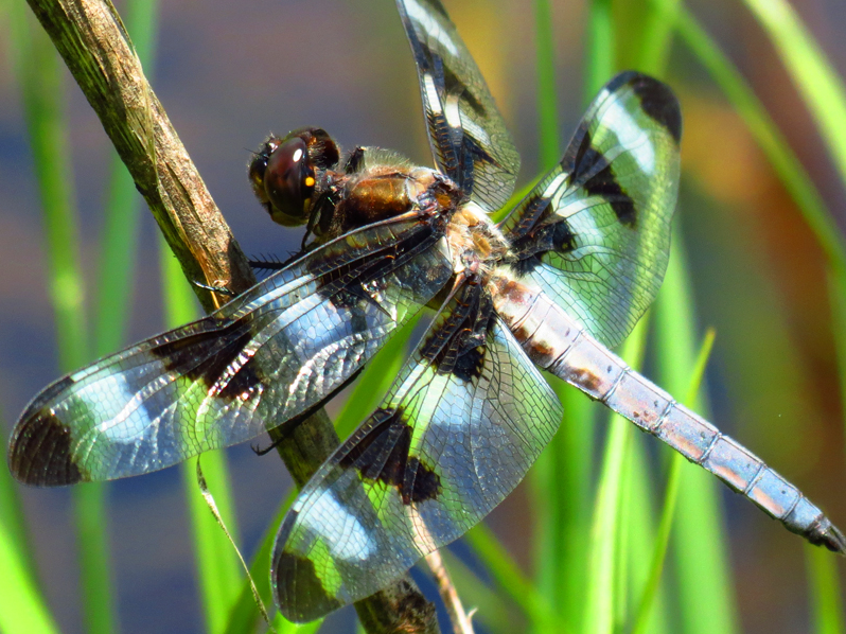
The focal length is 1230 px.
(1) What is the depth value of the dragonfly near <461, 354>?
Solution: 8.2 cm
